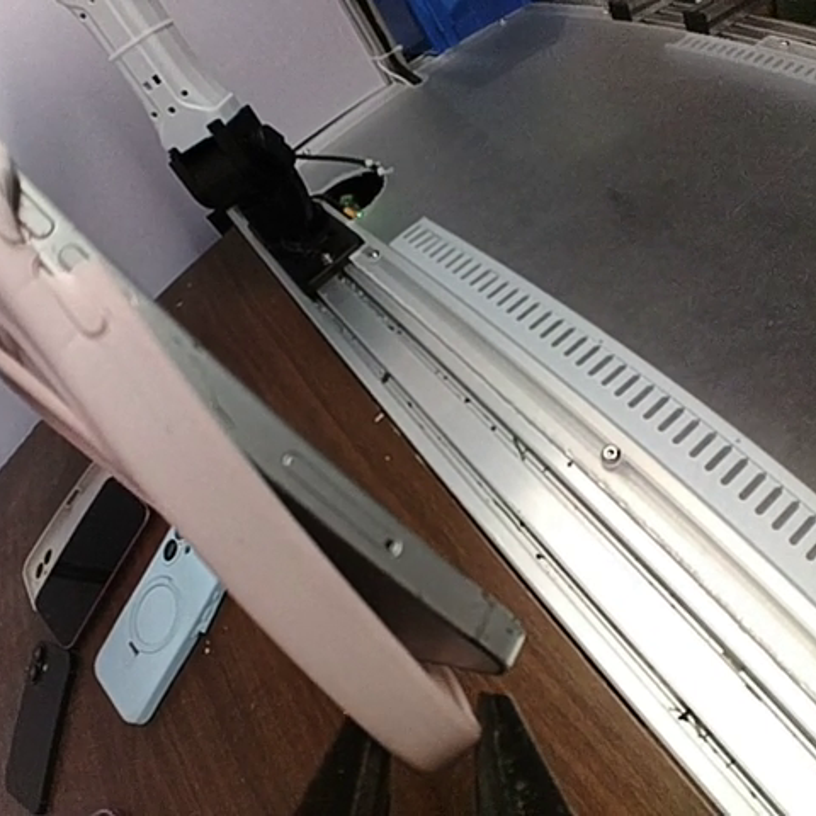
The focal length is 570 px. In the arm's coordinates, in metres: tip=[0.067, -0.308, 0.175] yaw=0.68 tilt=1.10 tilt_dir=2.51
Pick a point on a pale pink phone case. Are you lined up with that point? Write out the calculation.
Pale pink phone case: pixel (157, 425)
Where the gripper would land if it went straight down: (603, 744)
Offset right in the picture ≈ 0.000 m
Offset up in the picture ≈ 0.023 m
Picture right, in the arm's axes = (cos(yaw), sin(yaw)) = (cos(0.68), sin(0.68)) = (0.778, 0.629)
Picture up, in the arm's axes = (-sin(yaw), cos(yaw)) = (-0.629, 0.778)
Move = offset right × picture right + offset up × picture up = 0.000 × (0.778, 0.629) + 0.023 × (-0.629, 0.778) = (-0.014, 0.018) m
Target = tip + move = (0.067, -0.308) + (-0.014, 0.018) = (0.053, -0.290) m
Length of the move = √((-0.014)² + 0.018²) = 0.023 m
Lined up (within 0.02 m)? 0.023 ≥ 0.02, so no
